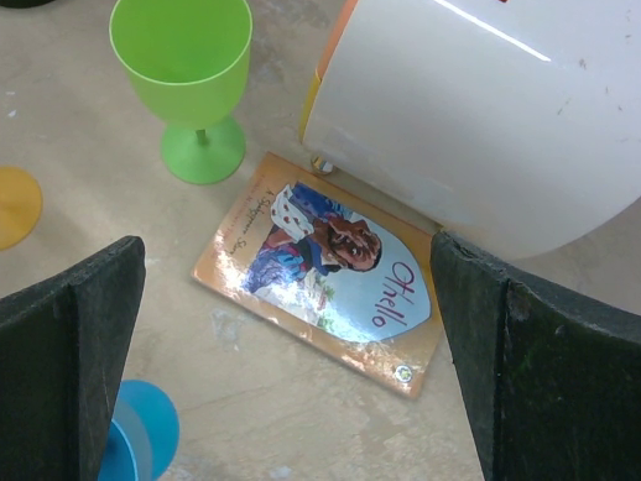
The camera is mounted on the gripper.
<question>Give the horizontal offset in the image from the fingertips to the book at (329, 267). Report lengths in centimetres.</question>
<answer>3.7 cm right</answer>
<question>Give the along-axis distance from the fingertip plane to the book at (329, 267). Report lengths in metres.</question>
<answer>about 0.121 m</answer>
